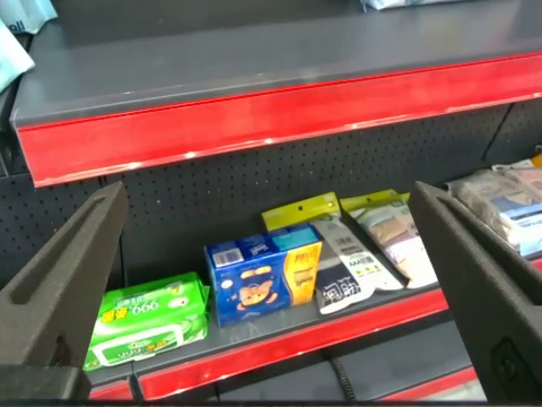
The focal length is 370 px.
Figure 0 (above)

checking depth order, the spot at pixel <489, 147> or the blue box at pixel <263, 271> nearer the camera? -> blue box at pixel <263, 271>
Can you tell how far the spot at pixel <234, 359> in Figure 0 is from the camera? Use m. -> 0.558
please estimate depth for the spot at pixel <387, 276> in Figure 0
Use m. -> 0.632
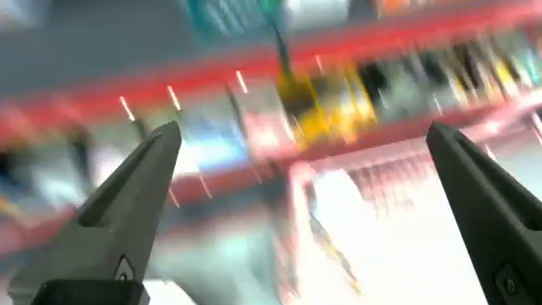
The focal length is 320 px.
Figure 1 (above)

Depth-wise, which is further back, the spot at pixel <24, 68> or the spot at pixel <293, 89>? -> spot at pixel <293, 89>
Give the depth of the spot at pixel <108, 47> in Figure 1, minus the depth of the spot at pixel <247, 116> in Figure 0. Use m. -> 0.140
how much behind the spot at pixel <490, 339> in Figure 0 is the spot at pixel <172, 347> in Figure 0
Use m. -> 0.435
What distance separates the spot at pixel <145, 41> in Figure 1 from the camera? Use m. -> 0.418
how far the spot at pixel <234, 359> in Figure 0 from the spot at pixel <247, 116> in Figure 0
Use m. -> 0.416
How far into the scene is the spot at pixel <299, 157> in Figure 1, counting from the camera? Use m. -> 0.814
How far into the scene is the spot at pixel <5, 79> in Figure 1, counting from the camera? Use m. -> 0.391
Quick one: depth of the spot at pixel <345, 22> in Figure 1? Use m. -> 0.435
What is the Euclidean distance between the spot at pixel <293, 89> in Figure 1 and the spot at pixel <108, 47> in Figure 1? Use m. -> 0.483
